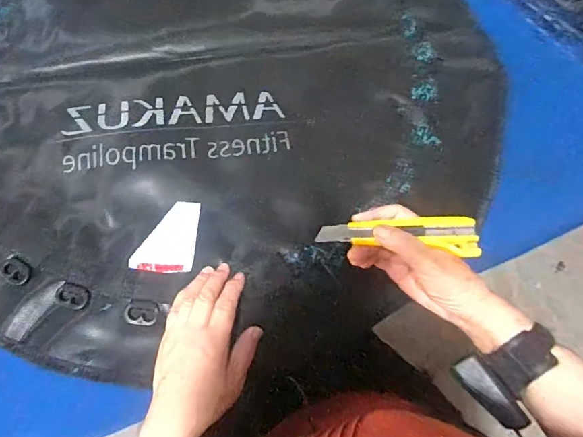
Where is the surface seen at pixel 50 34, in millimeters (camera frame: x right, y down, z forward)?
(-405, -309, 618)

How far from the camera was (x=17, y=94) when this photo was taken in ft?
1.81

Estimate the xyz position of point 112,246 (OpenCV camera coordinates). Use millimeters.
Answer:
(-227, 35, 508)

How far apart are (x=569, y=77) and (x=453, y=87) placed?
21.3 centimetres

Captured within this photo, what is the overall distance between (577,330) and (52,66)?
1.47m

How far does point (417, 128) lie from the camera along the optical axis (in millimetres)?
630

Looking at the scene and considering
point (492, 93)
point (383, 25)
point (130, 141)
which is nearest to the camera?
point (130, 141)

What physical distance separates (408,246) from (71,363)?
15.36 inches

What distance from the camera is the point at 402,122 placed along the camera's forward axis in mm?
633

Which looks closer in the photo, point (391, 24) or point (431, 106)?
point (431, 106)

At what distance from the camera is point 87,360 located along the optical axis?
464mm

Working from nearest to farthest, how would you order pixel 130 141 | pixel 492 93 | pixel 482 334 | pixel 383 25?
pixel 482 334 → pixel 130 141 → pixel 492 93 → pixel 383 25

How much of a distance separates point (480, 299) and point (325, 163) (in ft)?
0.78

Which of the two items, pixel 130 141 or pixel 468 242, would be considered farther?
pixel 130 141

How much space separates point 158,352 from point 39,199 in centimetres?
25.8

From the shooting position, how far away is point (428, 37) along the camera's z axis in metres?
0.69

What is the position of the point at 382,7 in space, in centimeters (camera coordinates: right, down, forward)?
(15.5, -37.0, 72.3)

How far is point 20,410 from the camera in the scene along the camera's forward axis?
447mm

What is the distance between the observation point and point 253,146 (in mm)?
585

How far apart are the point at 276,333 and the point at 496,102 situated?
0.44 meters

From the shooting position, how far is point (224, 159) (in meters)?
0.57

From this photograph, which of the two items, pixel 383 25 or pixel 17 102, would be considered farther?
pixel 383 25

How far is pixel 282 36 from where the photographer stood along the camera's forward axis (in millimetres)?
679
